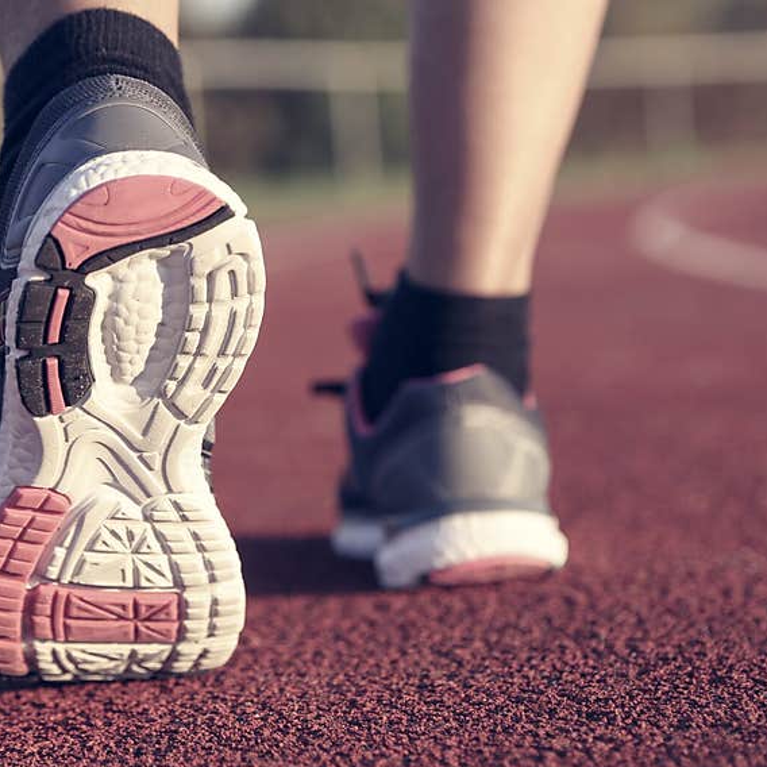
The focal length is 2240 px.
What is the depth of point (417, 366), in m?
0.949
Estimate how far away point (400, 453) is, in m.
0.940
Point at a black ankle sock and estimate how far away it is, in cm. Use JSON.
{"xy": [81, 62], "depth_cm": 78.0}
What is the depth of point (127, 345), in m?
0.754
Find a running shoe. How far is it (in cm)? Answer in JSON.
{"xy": [110, 400], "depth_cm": 76.0}
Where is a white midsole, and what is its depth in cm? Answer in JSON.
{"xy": [139, 427], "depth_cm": 76.5}
